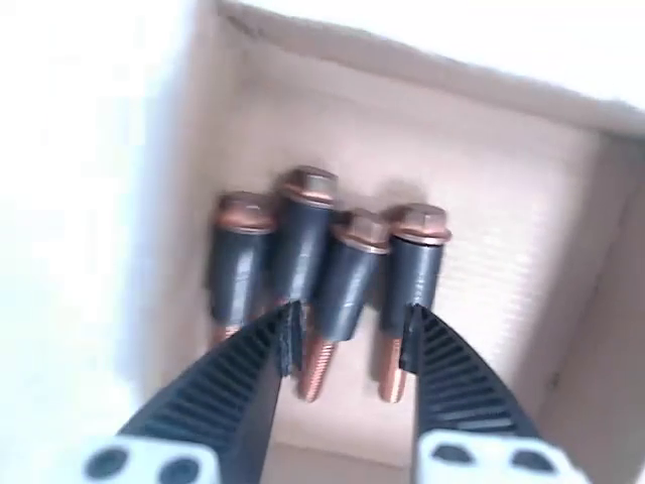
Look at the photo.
From the camera, how far is the point at (512, 283)?
Answer: 17.3 cm
What distance is there between the point at (376, 168) and the cardboard box near (454, 121)?
Answer: 3.0 cm
How far away from the viewer does the cardboard box near (454, 121) sit?
Answer: 15.4 cm
What's the straight distance from the point at (579, 313) over to the point at (612, 145)?
Answer: 6.3 cm
Under 30 cm from the camera, the point at (47, 417)?
Answer: yes
Is the point at (570, 88) nearer to the point the photo was taken from than the point at (579, 313)?
Answer: yes
Report the depth value at the point at (246, 195).
Answer: 14.7 cm
